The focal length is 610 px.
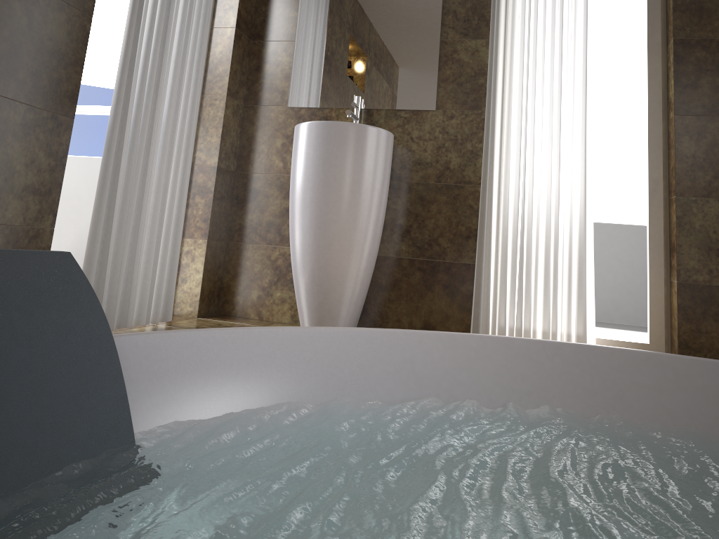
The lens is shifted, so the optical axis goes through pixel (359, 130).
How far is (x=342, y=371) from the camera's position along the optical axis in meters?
1.20

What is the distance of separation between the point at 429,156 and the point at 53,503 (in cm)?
239

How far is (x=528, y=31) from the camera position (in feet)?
9.42

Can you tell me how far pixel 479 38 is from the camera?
2.96 metres

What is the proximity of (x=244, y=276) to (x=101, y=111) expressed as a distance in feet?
3.61

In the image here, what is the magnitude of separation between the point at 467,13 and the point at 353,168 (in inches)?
40.5

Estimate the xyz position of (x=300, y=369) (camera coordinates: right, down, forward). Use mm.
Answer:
(-112, 457, 1157)

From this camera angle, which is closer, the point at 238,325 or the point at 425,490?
the point at 425,490

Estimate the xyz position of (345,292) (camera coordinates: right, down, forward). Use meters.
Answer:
(-0.06, 0.68, 2.53)

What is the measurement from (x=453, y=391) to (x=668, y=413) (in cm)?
43

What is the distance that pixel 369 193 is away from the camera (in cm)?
258

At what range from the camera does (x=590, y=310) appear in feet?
8.47

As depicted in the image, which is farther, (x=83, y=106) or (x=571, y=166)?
(x=83, y=106)

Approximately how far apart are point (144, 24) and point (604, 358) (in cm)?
188

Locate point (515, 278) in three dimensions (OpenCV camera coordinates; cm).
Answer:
(68, 65, 265)

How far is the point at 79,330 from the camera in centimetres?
84

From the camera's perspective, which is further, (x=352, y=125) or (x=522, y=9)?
(x=522, y=9)

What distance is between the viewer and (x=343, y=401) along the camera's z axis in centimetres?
114

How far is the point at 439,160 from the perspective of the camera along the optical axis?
2.89 metres

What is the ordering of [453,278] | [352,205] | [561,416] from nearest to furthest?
[561,416]
[352,205]
[453,278]

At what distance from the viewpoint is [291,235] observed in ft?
8.64

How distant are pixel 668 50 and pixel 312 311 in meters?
2.00

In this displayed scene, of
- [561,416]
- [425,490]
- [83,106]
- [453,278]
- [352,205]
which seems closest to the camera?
[425,490]
